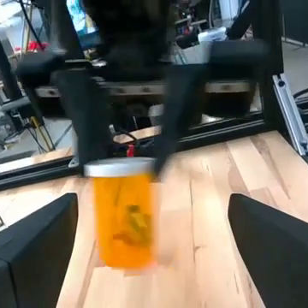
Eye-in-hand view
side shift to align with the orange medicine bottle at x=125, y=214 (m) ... 0.013 left
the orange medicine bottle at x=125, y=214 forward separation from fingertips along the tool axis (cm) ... 5.8
